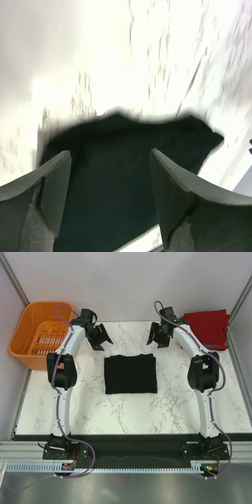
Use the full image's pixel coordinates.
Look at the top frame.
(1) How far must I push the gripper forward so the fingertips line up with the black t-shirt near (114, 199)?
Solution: The black t-shirt near (114, 199): 25 millimeters.
